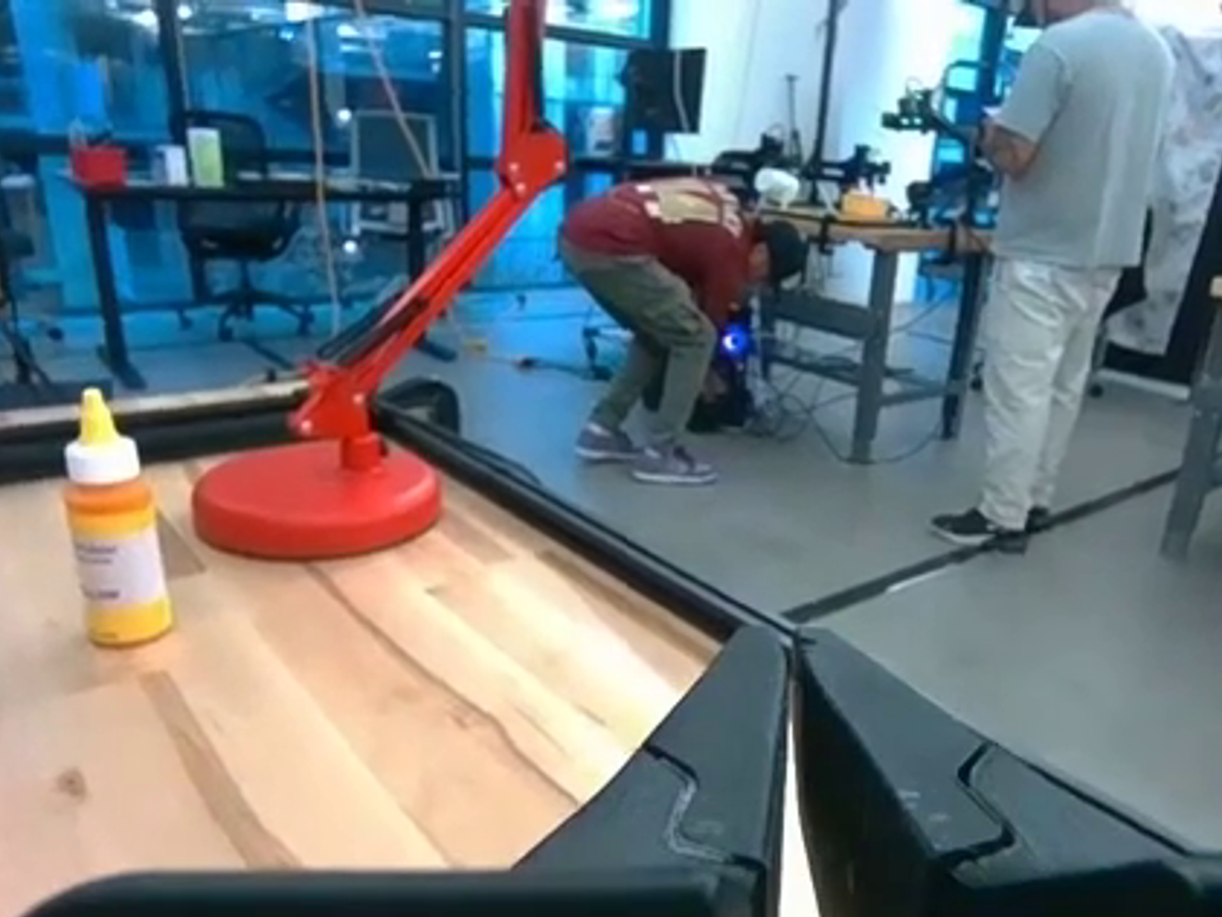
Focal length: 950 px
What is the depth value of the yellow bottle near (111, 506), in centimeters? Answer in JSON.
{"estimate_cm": 42.5}
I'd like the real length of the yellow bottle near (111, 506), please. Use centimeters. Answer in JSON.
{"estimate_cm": 11.8}
